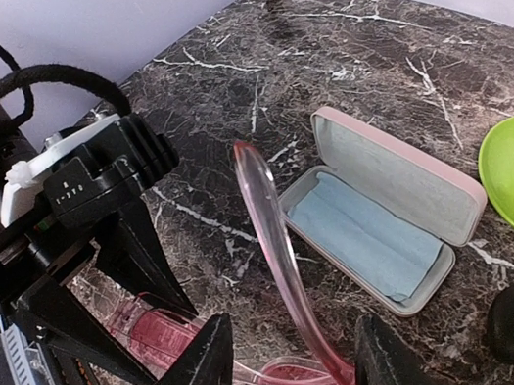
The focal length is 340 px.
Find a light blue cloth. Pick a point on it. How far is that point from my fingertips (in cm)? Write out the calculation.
Where the fingertips would meet: pixel (293, 329), depth ≈ 9.4 cm
Light blue cloth: pixel (390, 252), depth ≈ 26.6 cm
Forward = object depth - fingertip depth = 26.6 - 9.4 = 17.2 cm
Right of the fingertips ≈ 8.1 cm
Down from the fingertips ≈ 2.6 cm
Total distance = sqrt(forward^2 + right^2 + down^2) = sqrt(17.2^2 + 8.1^2 + 2.6^2) = 19.2 cm
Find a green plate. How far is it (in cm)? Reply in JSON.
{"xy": [507, 159], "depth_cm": 28.6}
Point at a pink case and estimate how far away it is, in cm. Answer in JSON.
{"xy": [385, 168], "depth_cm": 25.7}
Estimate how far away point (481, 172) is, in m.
0.273
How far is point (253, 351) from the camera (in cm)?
24.4
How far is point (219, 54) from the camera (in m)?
0.558
